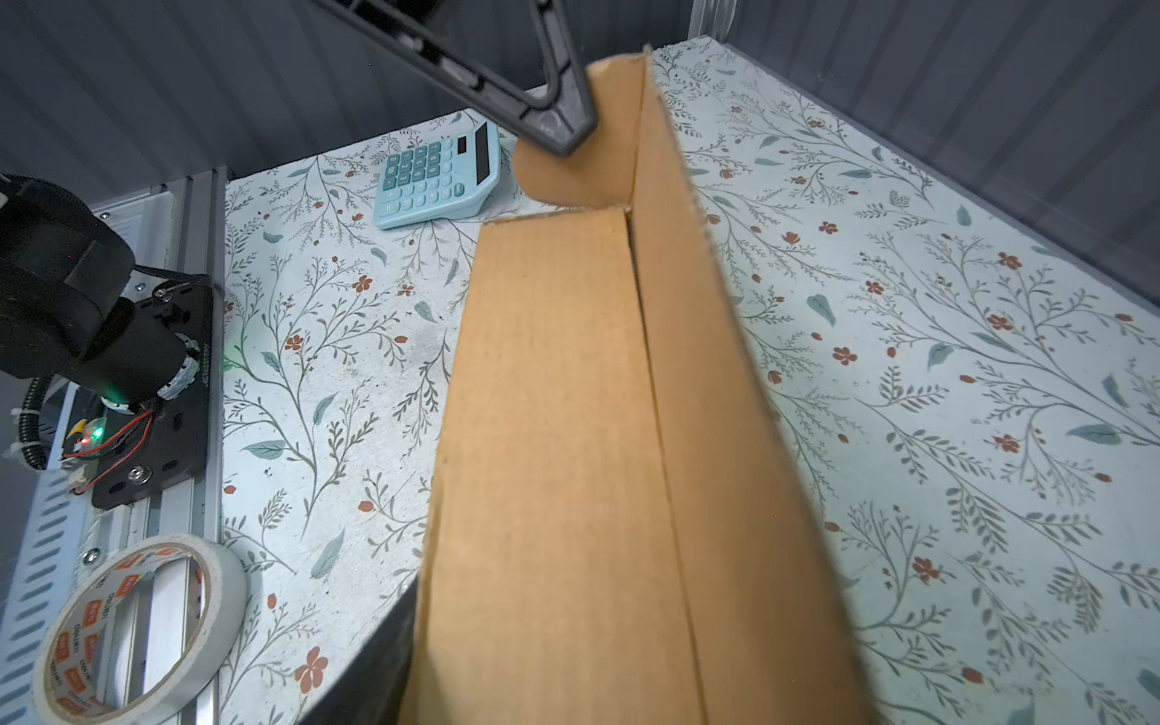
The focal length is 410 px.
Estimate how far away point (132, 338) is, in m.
0.30
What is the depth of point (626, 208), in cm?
12.5
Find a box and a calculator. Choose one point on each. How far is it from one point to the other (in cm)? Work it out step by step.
Box: at (630, 590), depth ≈ 6.4 cm
Calculator: at (441, 179), depth ≈ 43.8 cm
Difference across the image ≈ 25.5 cm
Depth difference = 43.8 - 6.4 = 37.4 cm
Distance = √(difference across the image² + depth difference²) = √(25.5² + 37.4²) = 45.3 cm
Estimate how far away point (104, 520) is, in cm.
28.6
